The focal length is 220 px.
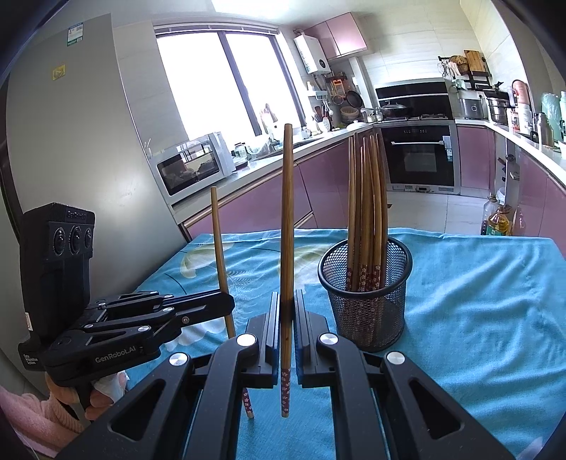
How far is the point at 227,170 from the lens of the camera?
100.7cm

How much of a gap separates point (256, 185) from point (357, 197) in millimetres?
833

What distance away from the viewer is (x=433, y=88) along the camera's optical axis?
1.461 m

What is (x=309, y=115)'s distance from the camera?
208.4 centimetres

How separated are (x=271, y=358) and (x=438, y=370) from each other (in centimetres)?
19.3

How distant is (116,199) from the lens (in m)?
0.487

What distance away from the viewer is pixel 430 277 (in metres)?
0.252

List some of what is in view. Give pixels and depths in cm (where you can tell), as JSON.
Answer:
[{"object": "fridge", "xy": [81, 142]}, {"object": "holder", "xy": [366, 311], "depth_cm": 17.1}]

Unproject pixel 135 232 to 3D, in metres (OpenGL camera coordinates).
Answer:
(-0.447, 0.037, -0.542)

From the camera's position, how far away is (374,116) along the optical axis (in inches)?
82.09

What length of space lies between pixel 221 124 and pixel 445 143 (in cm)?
204.3

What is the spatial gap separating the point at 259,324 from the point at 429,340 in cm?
20.2

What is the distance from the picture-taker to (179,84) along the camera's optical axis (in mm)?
1129

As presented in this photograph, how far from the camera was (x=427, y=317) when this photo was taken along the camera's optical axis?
20.5 cm

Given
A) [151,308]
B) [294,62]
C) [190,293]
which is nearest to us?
[151,308]

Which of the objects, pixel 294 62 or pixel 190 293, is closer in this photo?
pixel 190 293

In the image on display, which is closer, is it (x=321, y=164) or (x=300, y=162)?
(x=300, y=162)

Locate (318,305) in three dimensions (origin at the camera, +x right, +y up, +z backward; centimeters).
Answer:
(4.8, -8.4, -29.0)
